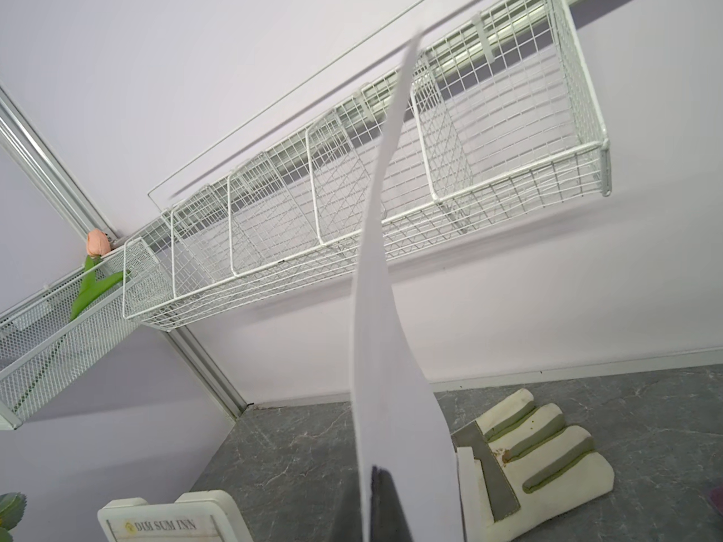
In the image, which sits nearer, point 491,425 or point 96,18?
point 491,425

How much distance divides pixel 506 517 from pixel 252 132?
49.6 centimetres

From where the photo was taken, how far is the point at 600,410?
1.341ft

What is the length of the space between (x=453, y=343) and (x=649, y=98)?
0.330 meters

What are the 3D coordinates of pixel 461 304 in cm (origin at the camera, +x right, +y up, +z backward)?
(13.3, -4.2, -49.4)

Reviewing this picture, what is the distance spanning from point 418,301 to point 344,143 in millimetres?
216

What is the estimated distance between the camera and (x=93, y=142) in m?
0.594

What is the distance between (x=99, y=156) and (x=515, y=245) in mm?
637

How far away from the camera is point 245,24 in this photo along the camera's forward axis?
0.426m

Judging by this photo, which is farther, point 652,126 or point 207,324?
point 207,324

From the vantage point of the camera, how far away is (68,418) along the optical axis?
584 mm

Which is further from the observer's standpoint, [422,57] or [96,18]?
[96,18]

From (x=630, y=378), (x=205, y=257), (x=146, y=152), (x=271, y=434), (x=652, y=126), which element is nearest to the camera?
(x=652, y=126)

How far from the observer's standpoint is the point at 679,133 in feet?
1.105

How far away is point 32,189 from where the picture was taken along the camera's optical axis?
0.621 metres

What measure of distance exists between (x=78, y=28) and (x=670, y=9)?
2.181 ft

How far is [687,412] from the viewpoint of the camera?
14.37 inches

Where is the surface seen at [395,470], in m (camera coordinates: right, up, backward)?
(0.008, -0.043, -0.086)

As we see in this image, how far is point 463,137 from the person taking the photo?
40.6cm

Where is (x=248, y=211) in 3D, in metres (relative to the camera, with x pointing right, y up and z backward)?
(-0.162, 0.079, -0.544)

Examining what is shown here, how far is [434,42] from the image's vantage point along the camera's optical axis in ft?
1.162

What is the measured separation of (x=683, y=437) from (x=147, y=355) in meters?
0.795

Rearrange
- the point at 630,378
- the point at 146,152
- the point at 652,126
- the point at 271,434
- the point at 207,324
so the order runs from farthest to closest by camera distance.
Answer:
1. the point at 207,324
2. the point at 271,434
3. the point at 146,152
4. the point at 630,378
5. the point at 652,126
